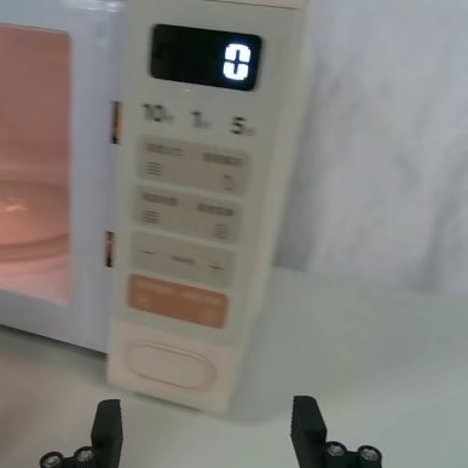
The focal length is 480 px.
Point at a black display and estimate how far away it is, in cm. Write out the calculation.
Position in the image: (186, 53)
Opposite edges: (151, 51), (259, 63)
Size in the image = sqrt((259 - 151)**2 + (63 - 51)**2) = 109 px
True size ~ 5.1 cm
Distance from the camera = focal length * true size / size in the image = 480 * 5.1 / 109 = 22.5 cm
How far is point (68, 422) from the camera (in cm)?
29.7
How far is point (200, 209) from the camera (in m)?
0.248
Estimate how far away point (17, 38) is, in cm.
55.9
